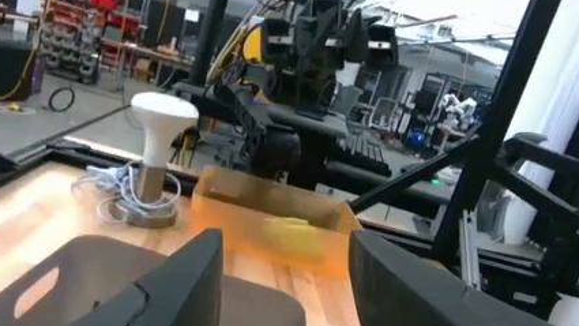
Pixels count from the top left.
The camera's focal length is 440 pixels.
The image puts the point at (281, 96) at a depth of 76 centimeters.
The image puts the point at (213, 30) at a depth of 113 centimeters.
The image puts the point at (2, 81) at a depth of 316 centimeters.
